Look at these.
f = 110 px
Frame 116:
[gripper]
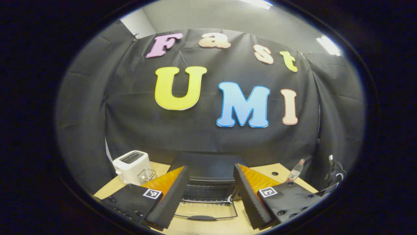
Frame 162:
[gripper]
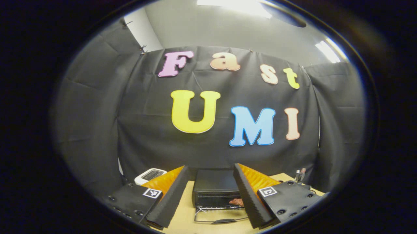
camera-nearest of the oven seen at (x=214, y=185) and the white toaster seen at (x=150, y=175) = the oven
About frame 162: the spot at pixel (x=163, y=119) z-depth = 0.688 metres
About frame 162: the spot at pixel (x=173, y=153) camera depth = 0.675 metres
